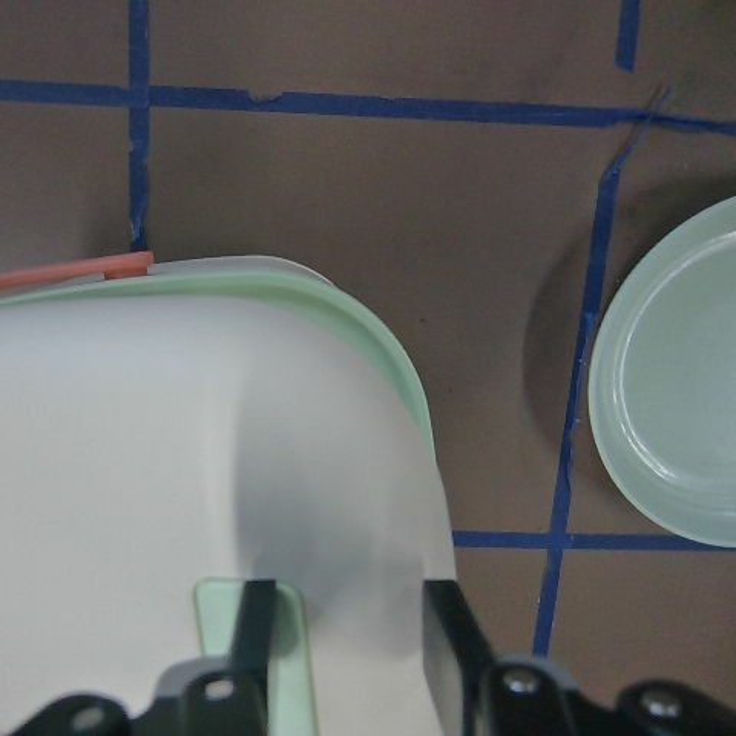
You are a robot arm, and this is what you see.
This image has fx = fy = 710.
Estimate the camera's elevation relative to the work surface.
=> 37.6 centimeters
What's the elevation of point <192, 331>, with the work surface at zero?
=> 19.2 centimeters
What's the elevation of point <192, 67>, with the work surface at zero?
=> 0.0 centimeters
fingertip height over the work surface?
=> 23.5 centimeters
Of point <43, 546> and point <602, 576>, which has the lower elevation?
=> point <602, 576>
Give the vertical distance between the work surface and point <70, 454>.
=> 19.2 centimeters
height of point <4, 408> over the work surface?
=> 18.5 centimeters
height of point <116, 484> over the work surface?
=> 19.6 centimeters
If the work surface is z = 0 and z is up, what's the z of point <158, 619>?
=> 20.0 centimeters
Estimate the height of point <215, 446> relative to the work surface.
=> 20.5 centimeters
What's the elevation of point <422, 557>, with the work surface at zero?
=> 21.2 centimeters
